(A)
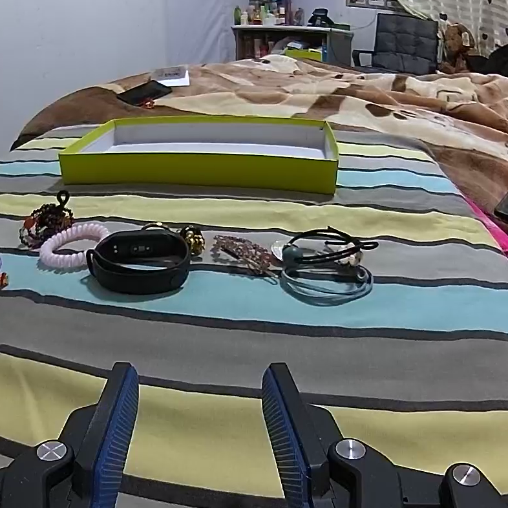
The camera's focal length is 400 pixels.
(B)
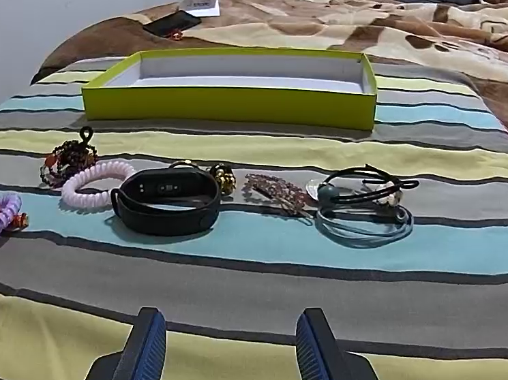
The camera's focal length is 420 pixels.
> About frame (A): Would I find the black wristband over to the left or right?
left
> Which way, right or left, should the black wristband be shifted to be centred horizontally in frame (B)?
right
